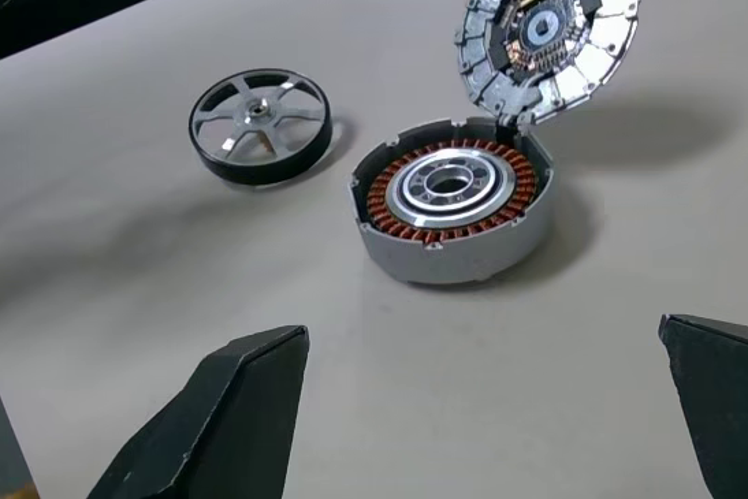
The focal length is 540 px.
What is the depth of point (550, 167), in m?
0.24
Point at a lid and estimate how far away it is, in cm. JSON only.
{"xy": [553, 17], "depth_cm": 24.2}
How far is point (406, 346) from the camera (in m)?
0.21
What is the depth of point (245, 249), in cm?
27.9
